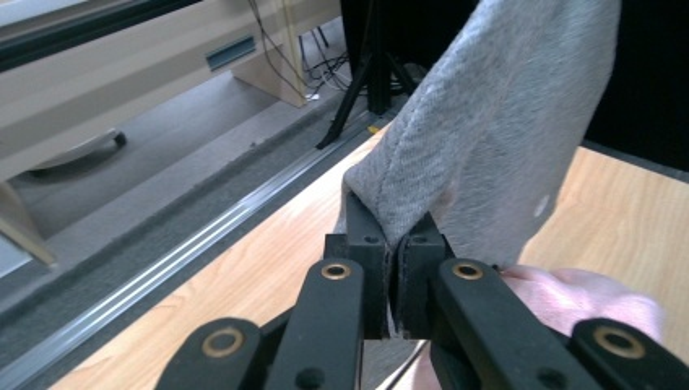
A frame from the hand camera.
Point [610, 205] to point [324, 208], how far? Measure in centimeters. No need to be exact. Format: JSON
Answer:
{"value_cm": 35}
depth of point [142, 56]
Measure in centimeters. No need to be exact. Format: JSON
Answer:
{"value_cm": 110}
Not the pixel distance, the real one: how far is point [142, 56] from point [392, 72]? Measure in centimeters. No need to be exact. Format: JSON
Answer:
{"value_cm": 91}
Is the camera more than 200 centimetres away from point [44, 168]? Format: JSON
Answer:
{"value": false}
